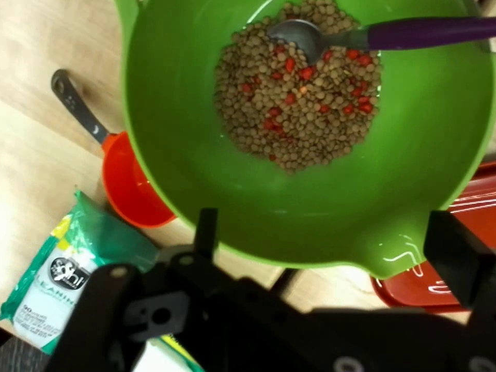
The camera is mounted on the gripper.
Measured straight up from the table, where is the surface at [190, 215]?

8.5 centimetres

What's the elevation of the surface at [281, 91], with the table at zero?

1.7 centimetres

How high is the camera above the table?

28.2 centimetres

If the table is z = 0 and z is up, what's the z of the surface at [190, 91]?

3.0 centimetres

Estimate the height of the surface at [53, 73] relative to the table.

0.0 centimetres

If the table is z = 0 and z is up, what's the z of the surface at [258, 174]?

1.7 centimetres

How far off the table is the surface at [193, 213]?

8.1 centimetres

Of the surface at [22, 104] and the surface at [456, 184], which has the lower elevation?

The surface at [22, 104]

